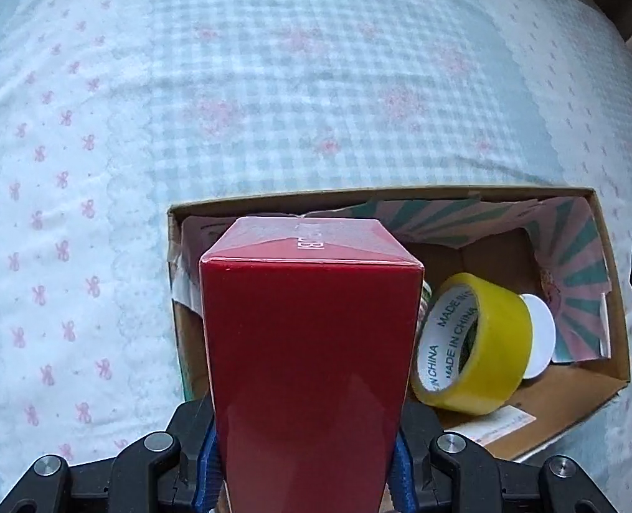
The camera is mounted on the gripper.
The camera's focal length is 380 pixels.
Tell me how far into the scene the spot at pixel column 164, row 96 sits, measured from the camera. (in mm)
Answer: Close to 281 mm.
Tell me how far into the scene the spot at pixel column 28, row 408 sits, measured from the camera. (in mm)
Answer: Close to 206 mm.
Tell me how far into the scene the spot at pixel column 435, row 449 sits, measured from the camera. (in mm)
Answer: Close to 76 mm.
